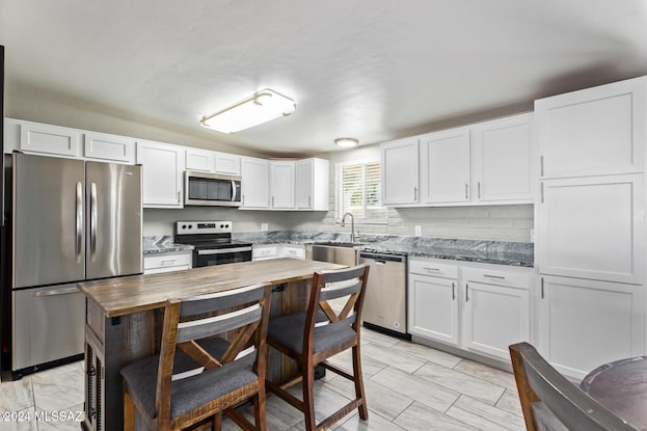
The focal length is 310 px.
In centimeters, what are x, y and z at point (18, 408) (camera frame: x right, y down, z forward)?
(-206, 130, 213)

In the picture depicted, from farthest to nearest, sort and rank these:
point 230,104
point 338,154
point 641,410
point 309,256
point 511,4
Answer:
point 338,154 > point 309,256 > point 230,104 > point 511,4 > point 641,410

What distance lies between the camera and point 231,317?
4.23ft

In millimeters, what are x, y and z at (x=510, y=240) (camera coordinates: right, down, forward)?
(1879, 250, 3148)

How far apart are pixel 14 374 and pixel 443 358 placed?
358 cm

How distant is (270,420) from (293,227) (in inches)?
149

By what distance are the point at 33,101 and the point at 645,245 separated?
5.22 meters

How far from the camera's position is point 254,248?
4.42 metres

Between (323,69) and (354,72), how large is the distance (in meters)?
0.25

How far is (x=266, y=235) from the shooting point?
529cm

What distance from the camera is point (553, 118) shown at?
7.94ft

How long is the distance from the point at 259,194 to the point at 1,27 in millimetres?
3170

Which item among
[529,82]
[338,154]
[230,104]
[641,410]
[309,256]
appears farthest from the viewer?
[338,154]

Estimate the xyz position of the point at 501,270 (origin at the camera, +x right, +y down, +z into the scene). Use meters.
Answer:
(1.52, 0.47, 2.69)

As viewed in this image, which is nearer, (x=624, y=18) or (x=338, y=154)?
(x=624, y=18)

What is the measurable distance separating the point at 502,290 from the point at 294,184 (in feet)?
10.8

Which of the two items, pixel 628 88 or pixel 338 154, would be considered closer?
pixel 628 88

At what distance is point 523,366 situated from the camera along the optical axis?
609mm

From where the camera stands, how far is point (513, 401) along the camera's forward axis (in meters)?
2.21

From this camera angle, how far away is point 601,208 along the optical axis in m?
2.21

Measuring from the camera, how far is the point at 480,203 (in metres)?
3.07

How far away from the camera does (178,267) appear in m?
3.61

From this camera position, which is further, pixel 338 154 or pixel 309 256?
pixel 338 154
